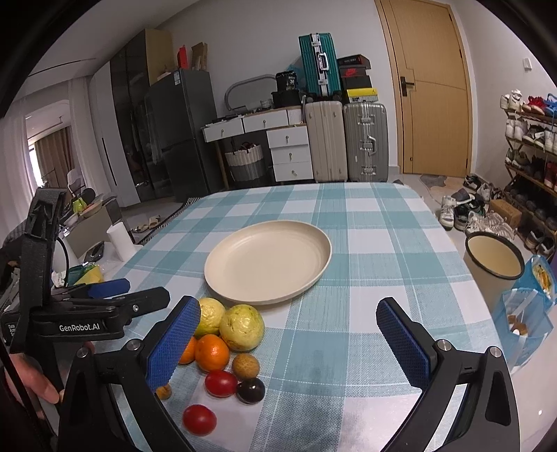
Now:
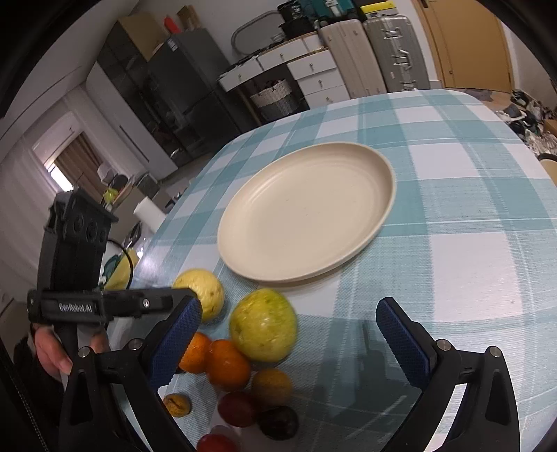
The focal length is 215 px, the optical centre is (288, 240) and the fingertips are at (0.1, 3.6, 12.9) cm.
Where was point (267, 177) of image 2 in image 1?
[243, 236]
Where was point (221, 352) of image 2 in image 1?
[210, 342]
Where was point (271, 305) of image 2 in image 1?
[252, 311]
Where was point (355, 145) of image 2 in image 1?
[309, 225]
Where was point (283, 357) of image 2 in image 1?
[254, 347]
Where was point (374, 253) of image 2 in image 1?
[313, 295]
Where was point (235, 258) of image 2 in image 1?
[218, 285]
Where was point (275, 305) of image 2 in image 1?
[254, 311]
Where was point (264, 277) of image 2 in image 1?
[239, 299]
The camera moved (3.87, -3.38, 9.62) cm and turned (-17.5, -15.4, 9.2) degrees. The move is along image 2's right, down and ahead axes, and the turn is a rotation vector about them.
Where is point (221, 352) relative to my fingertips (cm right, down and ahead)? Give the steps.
Same point in image 1: (210, 342)
Lens distortion: significant, but it mostly cancels in the depth
Without the rotation = (210, 342) rotated by (17.5, 15.4, -9.2) degrees = (285, 272)
Disparity in y = 272 - 352 = -80 px
Pixels from centre = 272 - 240 = 32 px
Depth = (focal length * move down - pixels from centre * move ahead) / disparity = (215 * (-3.38) - 32 * 9.62) / (-80) = (-726.7 - 307.84) / (-80) = -1034.54 / (-80) = 12.9 cm
Right of the camera: about -4.7 cm
Down from the camera: about 7.7 cm
From the fingertips = (right, down, depth) - fingertips = (-4.7, 7.7, 12.9) - (0.1, 3.6, 12.9) = (-4.8, 4.1, 0.0) cm
If I closed now, would that point be between the fingertips? no
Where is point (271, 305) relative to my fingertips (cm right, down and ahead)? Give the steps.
Same point in image 1: (252, 311)
Lens distortion: small
Without the rotation = (252, 311) rotated by (17.5, 15.4, -9.2) degrees = (317, 243)
Disparity in y = 243 - 305 = -62 px
Pixels from centre = 243 - 240 = 3 px
Depth = (focal length * move down - pixels from centre * move ahead) / disparity = (215 * (-3.38) - 3 * 9.62) / (-62) = (-726.7 - 28.86) / (-62) = -755.56 / (-62) = 12.2 cm
Right of the camera = (x - centre x) * depth / focal length = (271 - 288) * 12.2 / 215 = -1.0 cm
Down from the camera = (y - centre y) * depth / focal length = (305 - 240) * 12.2 / 215 = 3.7 cm
From the fingertips = (right, down, depth) - fingertips = (-1.0, 3.7, 12.2) - (0.1, 3.6, 12.9) = (-1.1, 0.1, -0.7) cm
If I closed now, would that point be between the fingertips? yes
